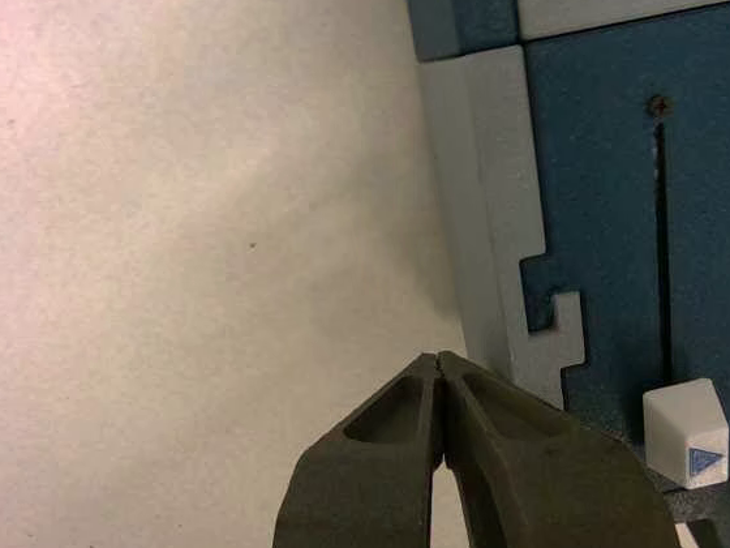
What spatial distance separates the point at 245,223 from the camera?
19.9 centimetres

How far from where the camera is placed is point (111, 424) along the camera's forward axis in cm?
22.4

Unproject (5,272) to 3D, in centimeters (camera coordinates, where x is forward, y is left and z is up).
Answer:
(20.4, 12.4, 0.1)

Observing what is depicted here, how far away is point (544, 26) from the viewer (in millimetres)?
98

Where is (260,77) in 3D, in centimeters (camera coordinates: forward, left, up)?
(18.3, 3.3, 6.3)

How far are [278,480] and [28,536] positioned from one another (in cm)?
10.7

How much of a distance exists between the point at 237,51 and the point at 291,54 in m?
0.017

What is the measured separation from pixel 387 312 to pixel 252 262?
0.171ft

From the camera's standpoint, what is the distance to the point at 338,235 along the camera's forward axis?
0.657 feet

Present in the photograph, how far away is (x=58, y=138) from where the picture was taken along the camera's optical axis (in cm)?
18.9

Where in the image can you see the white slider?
(685,435)

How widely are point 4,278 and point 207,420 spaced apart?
0.088m

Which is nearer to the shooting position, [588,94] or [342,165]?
[588,94]

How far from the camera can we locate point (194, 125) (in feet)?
0.617

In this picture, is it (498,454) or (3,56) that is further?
(3,56)

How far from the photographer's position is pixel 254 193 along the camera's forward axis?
19.5cm

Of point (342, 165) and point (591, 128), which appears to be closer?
point (591, 128)

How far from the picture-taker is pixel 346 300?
208 mm
